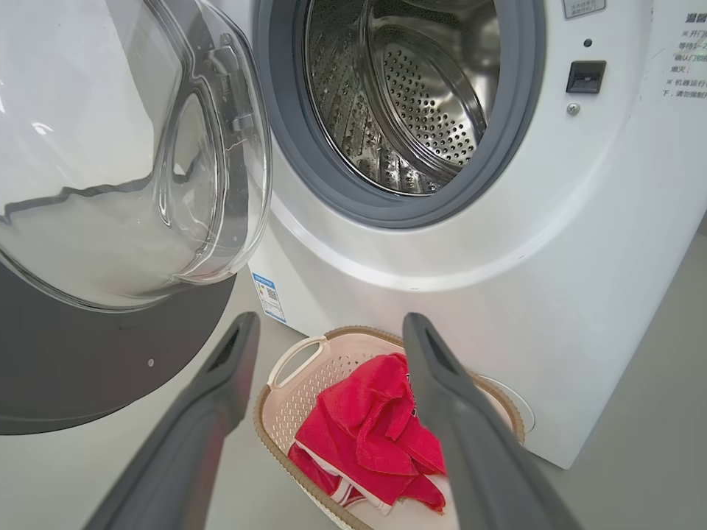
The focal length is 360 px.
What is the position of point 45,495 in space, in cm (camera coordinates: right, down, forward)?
(-48.4, 36.4, 51.2)

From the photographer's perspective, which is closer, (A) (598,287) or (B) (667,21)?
(B) (667,21)

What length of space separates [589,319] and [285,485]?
43.0cm

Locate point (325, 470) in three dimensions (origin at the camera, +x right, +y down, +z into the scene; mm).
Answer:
(-34, 245, 430)

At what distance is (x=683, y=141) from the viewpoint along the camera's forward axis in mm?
248

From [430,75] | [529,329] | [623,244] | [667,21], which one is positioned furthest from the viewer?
[430,75]

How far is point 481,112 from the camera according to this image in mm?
678

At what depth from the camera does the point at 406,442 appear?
1.443ft

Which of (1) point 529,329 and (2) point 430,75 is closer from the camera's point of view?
(1) point 529,329

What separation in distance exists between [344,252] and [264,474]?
0.342 m

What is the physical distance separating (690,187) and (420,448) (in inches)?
13.93

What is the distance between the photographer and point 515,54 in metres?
0.288

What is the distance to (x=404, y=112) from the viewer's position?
70.5 cm

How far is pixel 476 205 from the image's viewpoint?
0.377m

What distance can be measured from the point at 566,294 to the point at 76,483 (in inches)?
28.70

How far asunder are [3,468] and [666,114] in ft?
3.205

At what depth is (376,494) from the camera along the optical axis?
416 millimetres

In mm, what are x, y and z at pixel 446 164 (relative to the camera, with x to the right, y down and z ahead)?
(183, -200, 742)

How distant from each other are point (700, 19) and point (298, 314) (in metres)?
0.602

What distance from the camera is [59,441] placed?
1.939 ft

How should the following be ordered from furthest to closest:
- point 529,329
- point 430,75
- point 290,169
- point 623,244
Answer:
point 430,75
point 290,169
point 529,329
point 623,244

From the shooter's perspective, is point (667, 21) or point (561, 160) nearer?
point (667, 21)

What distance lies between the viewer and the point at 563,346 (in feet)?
1.241
